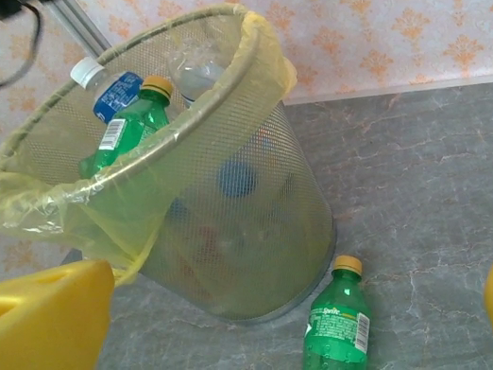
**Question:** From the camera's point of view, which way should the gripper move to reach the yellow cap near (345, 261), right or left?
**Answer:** right

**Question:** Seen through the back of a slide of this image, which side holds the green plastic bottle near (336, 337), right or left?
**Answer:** left

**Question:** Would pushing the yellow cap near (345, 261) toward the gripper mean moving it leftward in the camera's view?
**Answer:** yes

